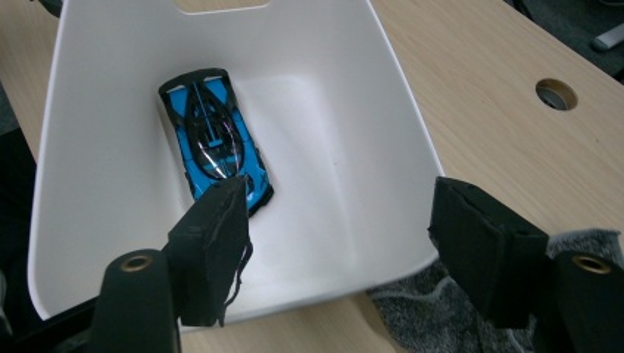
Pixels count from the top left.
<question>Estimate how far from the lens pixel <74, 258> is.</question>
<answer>about 16.8cm</answer>
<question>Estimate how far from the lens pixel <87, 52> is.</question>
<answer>about 21.1cm</answer>
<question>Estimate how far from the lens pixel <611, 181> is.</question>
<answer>about 33.1cm</answer>
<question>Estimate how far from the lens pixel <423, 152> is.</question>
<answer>about 19.3cm</answer>
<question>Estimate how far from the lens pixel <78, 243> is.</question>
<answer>about 17.3cm</answer>
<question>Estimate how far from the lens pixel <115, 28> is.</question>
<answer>about 24.3cm</answer>
